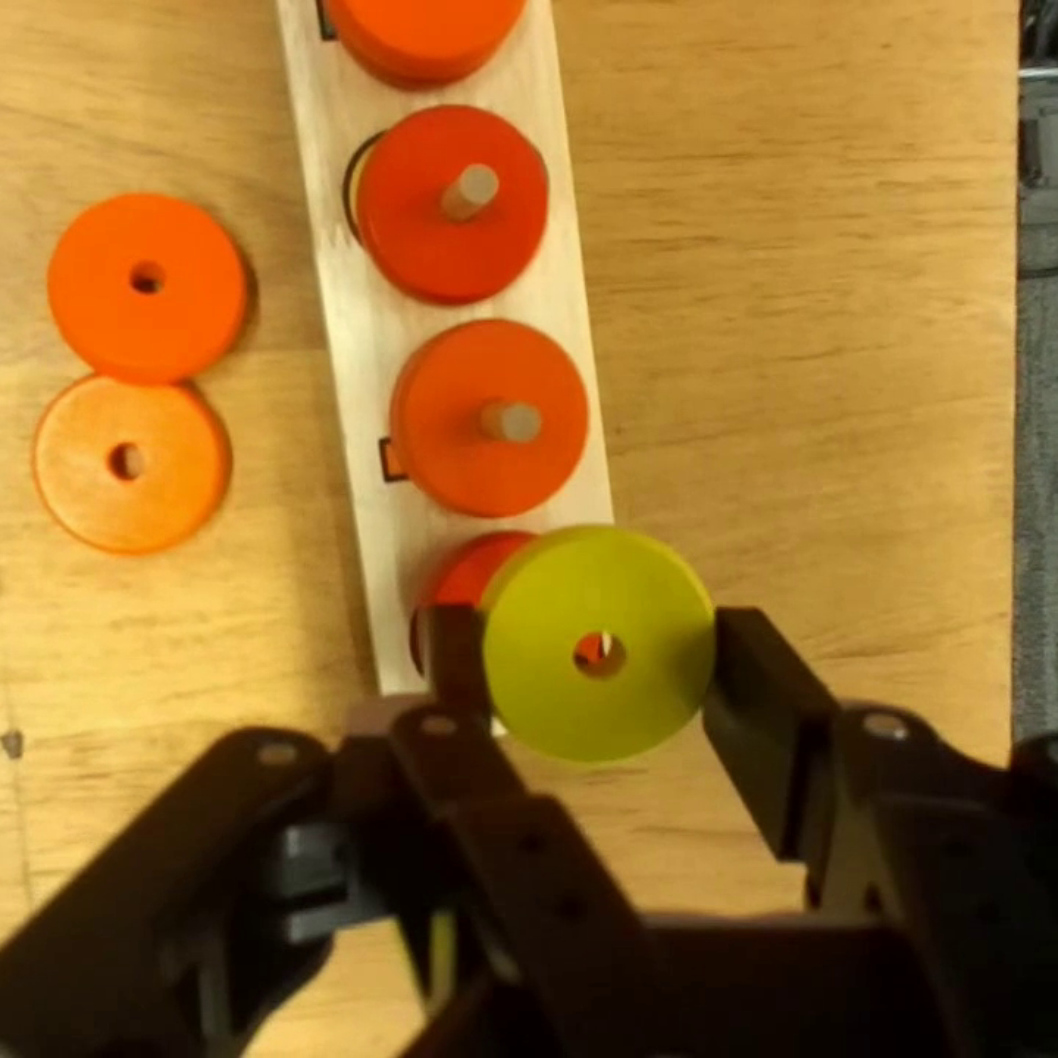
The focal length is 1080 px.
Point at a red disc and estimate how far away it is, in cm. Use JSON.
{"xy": [448, 259], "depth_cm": 20.4}
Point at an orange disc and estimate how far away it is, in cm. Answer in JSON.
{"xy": [147, 288], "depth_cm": 21.5}
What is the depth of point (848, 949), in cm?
9.3
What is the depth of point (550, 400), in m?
0.201
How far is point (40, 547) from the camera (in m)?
0.222
